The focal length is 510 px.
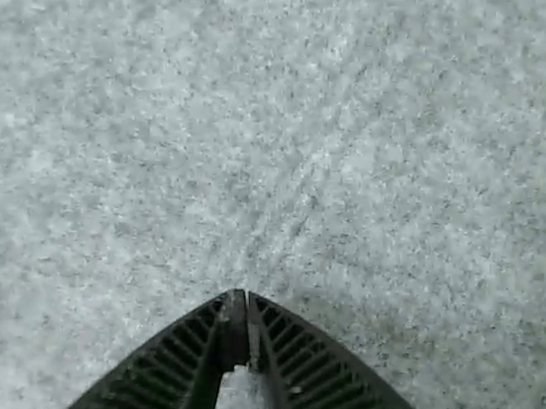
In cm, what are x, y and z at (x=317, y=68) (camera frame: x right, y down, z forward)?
(1.2, -3.8, 14.3)

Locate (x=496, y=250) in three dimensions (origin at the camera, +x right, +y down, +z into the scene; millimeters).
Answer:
(57, 12, 132)

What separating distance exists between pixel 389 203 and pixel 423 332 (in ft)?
0.112

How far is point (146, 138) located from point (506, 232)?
0.326 feet

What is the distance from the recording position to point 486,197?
5.29 inches

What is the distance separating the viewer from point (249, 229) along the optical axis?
13.7 cm

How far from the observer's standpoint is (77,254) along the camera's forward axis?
139 mm

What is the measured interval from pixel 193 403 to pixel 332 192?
68 mm

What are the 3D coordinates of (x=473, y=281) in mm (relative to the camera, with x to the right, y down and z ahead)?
(51, 20, 131)

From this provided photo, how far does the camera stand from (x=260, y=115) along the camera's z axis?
0.142m

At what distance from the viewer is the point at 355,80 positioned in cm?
14.2

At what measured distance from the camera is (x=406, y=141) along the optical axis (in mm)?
138

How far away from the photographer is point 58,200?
142 mm

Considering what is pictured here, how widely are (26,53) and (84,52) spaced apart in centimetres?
1.7

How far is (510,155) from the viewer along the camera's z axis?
13.6cm

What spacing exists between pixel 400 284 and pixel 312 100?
0.055 m

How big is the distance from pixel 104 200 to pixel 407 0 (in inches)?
3.97

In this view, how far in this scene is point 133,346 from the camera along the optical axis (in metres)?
0.134
